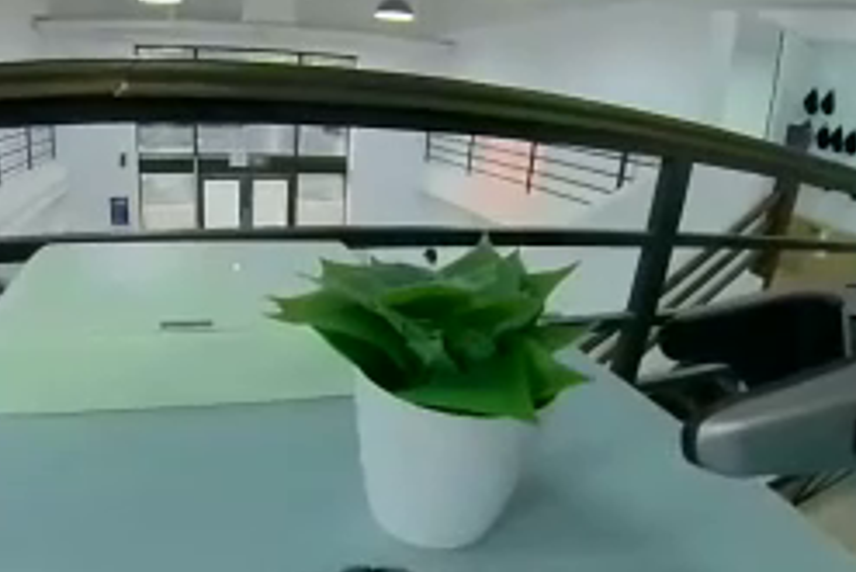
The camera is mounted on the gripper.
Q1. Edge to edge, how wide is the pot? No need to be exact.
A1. ~82 millimeters

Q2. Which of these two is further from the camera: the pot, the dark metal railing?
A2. the dark metal railing

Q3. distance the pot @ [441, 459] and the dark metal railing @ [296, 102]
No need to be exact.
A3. ~538 millimeters

